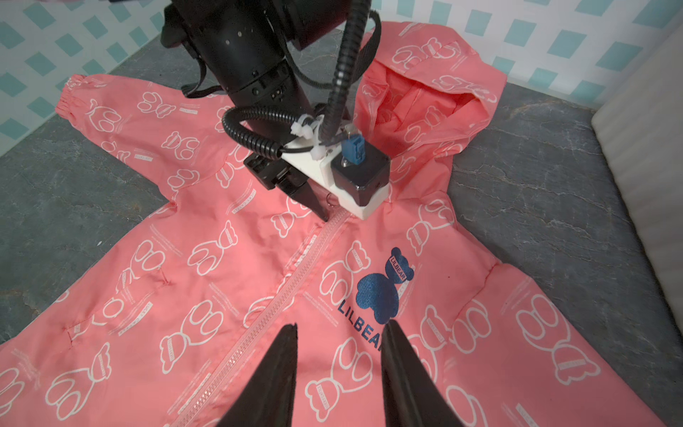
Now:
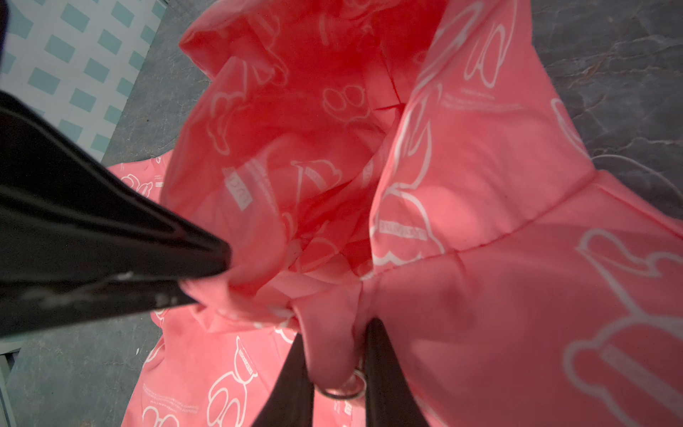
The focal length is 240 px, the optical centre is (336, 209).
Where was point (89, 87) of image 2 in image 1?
[108, 19]
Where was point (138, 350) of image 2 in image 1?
[100, 244]
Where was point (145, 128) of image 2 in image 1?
[156, 79]
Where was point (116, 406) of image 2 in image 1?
[61, 282]
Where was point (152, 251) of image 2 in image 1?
moved
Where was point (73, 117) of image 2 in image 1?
[80, 35]
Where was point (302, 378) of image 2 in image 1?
on the gripper
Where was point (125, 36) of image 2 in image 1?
out of view
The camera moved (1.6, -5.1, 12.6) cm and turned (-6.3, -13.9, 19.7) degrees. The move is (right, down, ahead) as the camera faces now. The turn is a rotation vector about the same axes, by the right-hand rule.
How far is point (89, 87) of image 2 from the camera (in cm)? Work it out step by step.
Same point in image 1: (108, 19)
Lens distortion: small, but non-square pixels can throw off triangulation
Depth ≈ 46.4 cm
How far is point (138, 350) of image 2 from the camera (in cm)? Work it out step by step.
Same point in image 1: (100, 244)
Lens distortion: small, but non-square pixels can throw off triangulation
Depth ≈ 26.5 cm
